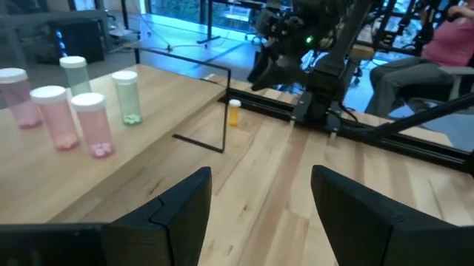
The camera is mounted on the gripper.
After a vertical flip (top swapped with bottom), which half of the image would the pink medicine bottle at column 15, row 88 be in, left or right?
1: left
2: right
1
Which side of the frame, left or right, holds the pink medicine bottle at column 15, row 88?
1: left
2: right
1
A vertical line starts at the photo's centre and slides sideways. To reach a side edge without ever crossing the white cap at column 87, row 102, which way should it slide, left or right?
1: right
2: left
1
